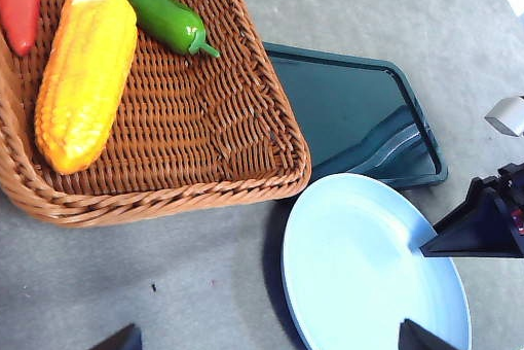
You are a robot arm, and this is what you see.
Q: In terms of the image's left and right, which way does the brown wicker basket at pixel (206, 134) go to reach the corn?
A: Left.
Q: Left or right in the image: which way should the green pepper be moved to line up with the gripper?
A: Right.
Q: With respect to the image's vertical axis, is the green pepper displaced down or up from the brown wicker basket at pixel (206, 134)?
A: Up.
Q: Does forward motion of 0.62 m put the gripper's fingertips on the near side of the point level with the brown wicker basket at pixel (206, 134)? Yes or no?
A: No.
